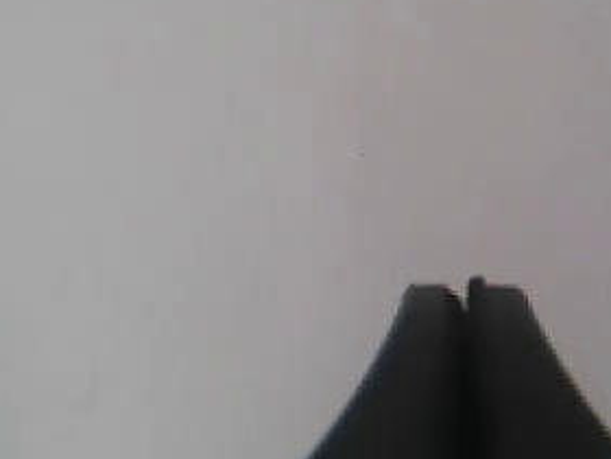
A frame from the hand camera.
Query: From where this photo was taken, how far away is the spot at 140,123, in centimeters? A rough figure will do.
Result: 25
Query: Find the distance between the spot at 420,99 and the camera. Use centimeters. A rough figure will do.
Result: 25
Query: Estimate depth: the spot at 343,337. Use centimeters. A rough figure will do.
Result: 26
